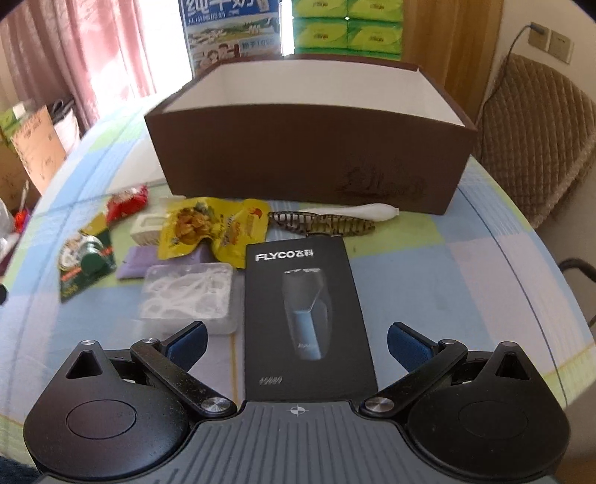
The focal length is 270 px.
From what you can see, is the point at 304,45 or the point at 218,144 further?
the point at 304,45

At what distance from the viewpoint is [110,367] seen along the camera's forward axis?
6.4 cm

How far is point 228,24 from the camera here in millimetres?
432

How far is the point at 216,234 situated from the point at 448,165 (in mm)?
241

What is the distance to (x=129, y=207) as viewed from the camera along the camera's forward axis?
1.031 ft

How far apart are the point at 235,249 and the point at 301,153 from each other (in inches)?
4.52

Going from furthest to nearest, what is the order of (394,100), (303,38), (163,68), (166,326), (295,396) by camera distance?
(163,68)
(303,38)
(394,100)
(166,326)
(295,396)

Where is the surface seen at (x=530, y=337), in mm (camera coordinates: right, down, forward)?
(233, 80, 195)

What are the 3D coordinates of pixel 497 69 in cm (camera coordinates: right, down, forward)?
(63.7, -59.9, 55.5)

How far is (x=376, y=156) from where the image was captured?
0.253 metres

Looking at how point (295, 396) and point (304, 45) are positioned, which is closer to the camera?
point (295, 396)

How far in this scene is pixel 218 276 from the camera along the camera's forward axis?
22.6cm

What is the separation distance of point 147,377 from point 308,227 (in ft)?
0.756

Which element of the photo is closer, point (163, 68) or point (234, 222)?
point (234, 222)

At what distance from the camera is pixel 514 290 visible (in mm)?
229

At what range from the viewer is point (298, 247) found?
0.718 ft

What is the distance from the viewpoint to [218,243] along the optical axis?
0.823 feet

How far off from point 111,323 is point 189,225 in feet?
0.415

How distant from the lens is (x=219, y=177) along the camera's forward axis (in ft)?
0.995

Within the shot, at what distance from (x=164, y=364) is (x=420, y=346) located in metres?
0.092

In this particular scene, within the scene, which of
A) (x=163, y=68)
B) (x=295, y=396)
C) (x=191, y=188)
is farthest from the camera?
(x=163, y=68)

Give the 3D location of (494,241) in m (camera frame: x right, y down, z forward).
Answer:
(0.237, -0.020, 0.272)

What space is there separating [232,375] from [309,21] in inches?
27.77
